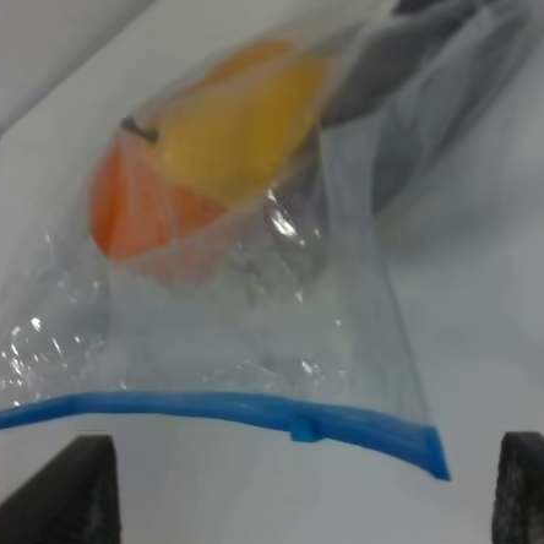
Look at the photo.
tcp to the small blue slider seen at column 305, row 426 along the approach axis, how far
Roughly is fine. 0.07 metres
